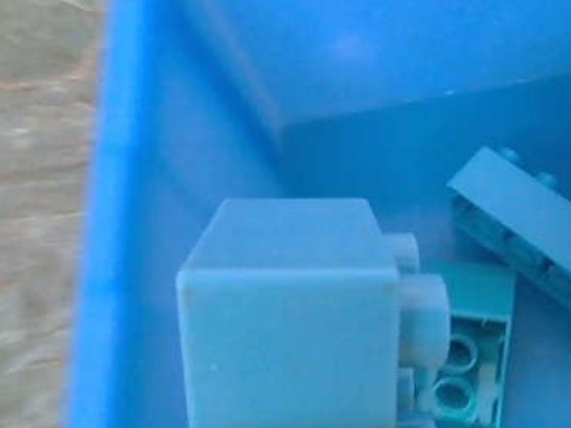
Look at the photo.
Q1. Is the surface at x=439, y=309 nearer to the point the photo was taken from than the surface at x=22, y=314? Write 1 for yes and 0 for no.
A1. 1

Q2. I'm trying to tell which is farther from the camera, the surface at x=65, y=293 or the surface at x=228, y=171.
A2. The surface at x=65, y=293, by depth.

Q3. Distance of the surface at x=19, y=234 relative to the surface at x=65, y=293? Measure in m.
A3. I'd say 0.045 meters.

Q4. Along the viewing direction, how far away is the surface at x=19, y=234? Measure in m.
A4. 0.299 meters or so.

